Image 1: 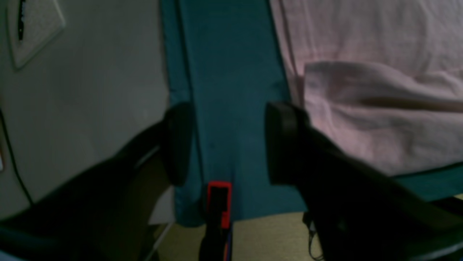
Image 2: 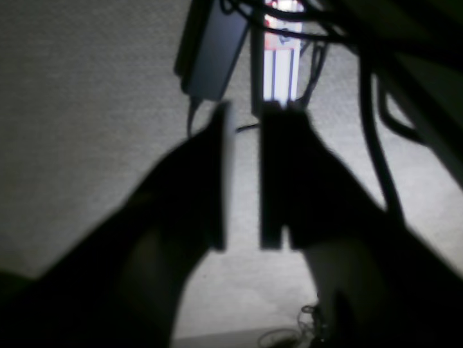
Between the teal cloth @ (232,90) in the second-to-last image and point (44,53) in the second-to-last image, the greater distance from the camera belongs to point (44,53) in the second-to-last image.
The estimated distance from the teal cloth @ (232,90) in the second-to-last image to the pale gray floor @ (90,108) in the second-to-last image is 20 centimetres.
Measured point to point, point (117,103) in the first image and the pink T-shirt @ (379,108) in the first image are 32 centimetres apart.
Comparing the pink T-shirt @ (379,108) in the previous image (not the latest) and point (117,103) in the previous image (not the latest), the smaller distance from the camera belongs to the pink T-shirt @ (379,108) in the previous image (not the latest).
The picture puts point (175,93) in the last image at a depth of 72 centimetres.
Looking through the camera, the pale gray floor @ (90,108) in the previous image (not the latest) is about 27 centimetres away.
